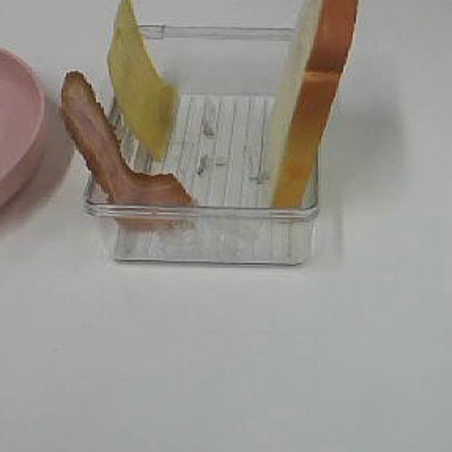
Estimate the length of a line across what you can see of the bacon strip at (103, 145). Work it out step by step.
Actual span ~ 7.9 cm
Opposite edges: (61, 98), (158, 206)
Span in pixels = sqrt((158 - 61)**2 + (206 - 98)**2) = 145 px
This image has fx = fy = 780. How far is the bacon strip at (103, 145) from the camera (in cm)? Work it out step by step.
Distance = focal length * actual span / span in pixels = 780 * 7.9 / 145 = 42.5 cm
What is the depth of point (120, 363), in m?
0.428
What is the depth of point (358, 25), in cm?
64.2
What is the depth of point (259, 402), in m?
0.412
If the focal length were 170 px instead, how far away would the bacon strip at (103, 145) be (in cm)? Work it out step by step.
Distance = focal length * actual span / span in pixels = 170 * 7.9 / 145 = 9.3 cm
